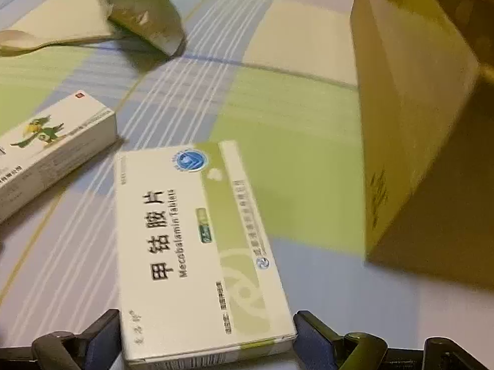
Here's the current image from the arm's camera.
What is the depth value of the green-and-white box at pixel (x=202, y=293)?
13.4 cm
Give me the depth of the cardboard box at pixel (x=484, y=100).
9.9 cm
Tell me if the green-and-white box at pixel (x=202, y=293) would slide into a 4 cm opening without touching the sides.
no
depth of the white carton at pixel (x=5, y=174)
19.0 cm
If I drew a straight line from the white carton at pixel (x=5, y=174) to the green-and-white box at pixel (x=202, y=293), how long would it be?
13.7 cm
